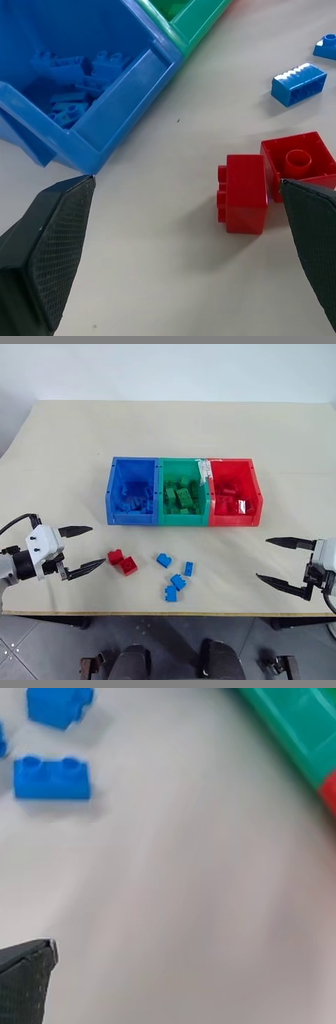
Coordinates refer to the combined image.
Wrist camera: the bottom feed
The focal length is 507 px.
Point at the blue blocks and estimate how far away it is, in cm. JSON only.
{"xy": [54, 779], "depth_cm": 21.5}
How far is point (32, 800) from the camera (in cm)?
21.8
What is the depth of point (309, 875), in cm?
22.3
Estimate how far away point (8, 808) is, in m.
0.212
